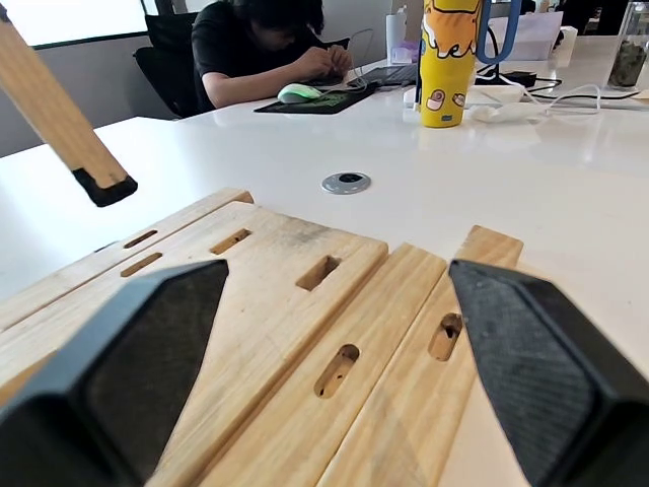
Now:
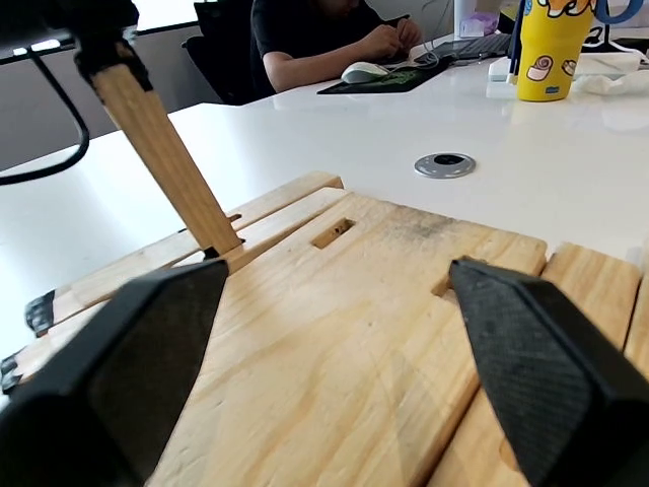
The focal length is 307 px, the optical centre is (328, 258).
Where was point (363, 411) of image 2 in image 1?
[220, 370]
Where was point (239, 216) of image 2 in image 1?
[155, 232]
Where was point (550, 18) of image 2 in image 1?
[439, 59]
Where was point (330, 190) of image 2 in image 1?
[238, 204]
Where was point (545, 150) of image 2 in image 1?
[427, 170]
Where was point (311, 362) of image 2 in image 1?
hidden
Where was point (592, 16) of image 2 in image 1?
[474, 58]
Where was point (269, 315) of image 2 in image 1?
hidden
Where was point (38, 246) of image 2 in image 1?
out of view
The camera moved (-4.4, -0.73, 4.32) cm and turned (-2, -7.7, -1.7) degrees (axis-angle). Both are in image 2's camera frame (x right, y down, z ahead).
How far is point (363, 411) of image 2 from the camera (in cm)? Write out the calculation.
Same point in image 1: (220, 370)
Lens distortion: small
Without the rotation = (220, 370) rotated by (2, 7.7, 1.7) degrees = (263, 352)
Shift in x = 263 - 363 = -100 px
Pixels from centre = 263 - 328 = -65 px
Depth = (focal length × move right - pixels from centre × move ahead) / shift = (307 × (-4.4) - (-65) × 4.32) / (-100) = (-1350.8 - (-280.8)) / (-100) = -1070 / (-100) = 10.7 cm
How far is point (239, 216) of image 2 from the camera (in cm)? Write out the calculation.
Same point in image 1: (155, 232)
Lens distortion: small
Without the rotation = (155, 232) rotated by (2, 7.7, 1.7) degrees = (206, 219)
Shift in x = 206 - 239 = -33 px
Pixels from centre = 206 - 328 = -122 px
Depth = (focal length × move right - pixels from centre × move ahead) / shift = (307 × (-4.4) - (-122) × 4.32) / (-33) = (-1350.8 - (-527.04)) / (-33) = -823.76 / (-33) = 25.0 cm
